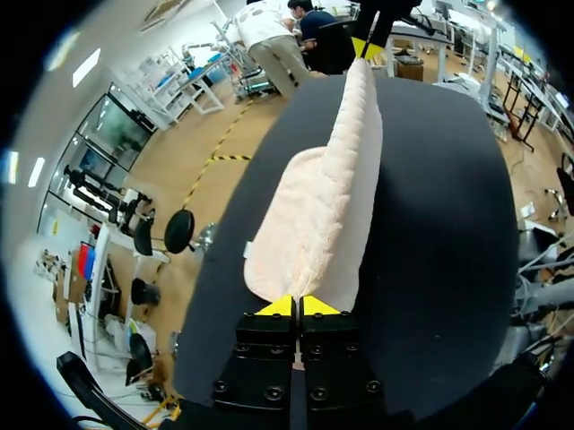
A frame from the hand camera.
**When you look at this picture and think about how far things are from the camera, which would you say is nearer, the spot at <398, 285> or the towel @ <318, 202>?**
The towel @ <318, 202>

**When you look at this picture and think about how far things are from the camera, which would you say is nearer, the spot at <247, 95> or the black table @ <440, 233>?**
The black table @ <440, 233>

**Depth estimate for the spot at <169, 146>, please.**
249.9 centimeters

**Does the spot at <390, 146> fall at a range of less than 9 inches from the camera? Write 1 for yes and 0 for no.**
0

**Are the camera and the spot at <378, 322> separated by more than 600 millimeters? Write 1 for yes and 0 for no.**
0

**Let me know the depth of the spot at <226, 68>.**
250.4 centimeters

